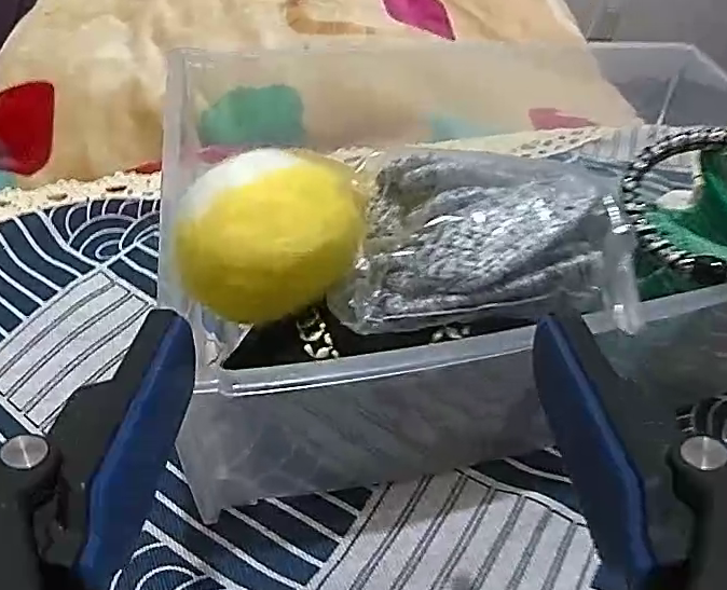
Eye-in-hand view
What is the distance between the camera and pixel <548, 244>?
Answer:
16.1 cm
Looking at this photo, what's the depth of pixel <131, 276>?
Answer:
26.5 cm
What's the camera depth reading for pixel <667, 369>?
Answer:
19.7 cm
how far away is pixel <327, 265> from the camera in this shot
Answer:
15.5 cm
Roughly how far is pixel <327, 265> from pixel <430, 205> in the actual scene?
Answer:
3.6 cm
